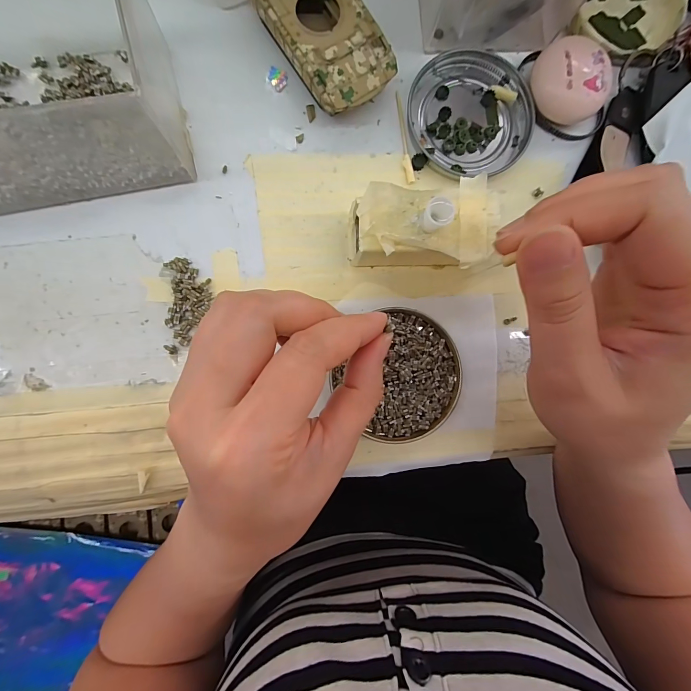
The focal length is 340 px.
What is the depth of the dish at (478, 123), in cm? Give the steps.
Edges: (406, 112), (535, 112)
Real size ≈ 8.2 cm
Apparent size = 535 - 406 = 129 px
Depth = focal length · real size / apparent size = 340 · 8.2 / 129 = 21.6 cm
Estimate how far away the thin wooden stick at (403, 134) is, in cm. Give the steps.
Edges: (395, 92), (411, 184)
Real size ≈ 5.9 cm
Apparent size = √((411 - 395)² + (184 - 92)²) = 93 px
Depth = focal length · real size / apparent size = 340 · 5.9 / 93 = 21.6 cm
